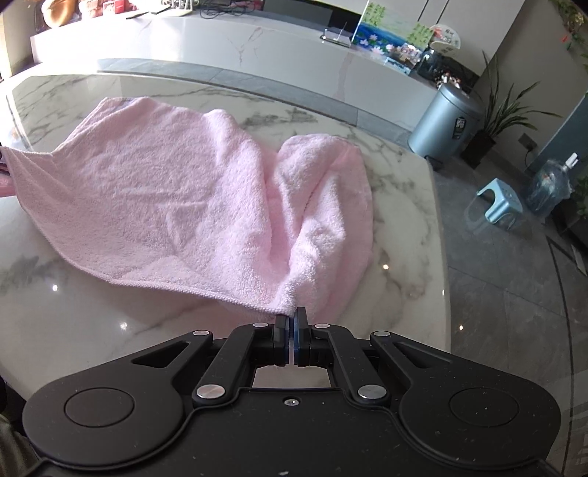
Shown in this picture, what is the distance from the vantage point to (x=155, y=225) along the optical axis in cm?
27.4

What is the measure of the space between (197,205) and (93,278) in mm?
145

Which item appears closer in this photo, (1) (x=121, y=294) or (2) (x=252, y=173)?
(1) (x=121, y=294)

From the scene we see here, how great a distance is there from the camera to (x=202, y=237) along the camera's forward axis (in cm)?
28.2

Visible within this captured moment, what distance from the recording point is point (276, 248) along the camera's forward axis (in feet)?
0.916

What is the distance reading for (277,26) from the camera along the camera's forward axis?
1.055m

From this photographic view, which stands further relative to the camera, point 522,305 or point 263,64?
point 263,64

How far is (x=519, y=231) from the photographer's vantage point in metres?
1.187

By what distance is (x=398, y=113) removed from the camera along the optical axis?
1.237 meters

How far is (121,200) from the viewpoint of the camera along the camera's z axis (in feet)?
0.917

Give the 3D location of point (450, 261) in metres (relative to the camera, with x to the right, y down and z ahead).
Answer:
(0.590, 0.053, 0.915)

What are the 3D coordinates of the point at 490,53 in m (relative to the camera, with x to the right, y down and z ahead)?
(1.090, -1.076, 0.922)

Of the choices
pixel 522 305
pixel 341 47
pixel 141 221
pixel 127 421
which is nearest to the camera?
pixel 127 421

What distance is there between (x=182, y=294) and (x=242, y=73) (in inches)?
54.42

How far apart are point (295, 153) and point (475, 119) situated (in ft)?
3.636

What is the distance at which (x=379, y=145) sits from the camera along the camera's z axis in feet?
1.482

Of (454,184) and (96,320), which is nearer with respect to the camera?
(96,320)

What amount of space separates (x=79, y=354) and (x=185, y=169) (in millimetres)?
251

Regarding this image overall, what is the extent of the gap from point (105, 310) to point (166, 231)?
0.107 m

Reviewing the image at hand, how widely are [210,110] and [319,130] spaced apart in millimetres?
183

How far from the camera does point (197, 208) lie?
0.297 m

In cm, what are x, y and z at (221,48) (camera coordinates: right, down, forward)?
(-37.4, -103.3, 111.3)

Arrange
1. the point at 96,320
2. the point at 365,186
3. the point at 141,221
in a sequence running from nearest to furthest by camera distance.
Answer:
1. the point at 96,320
2. the point at 141,221
3. the point at 365,186
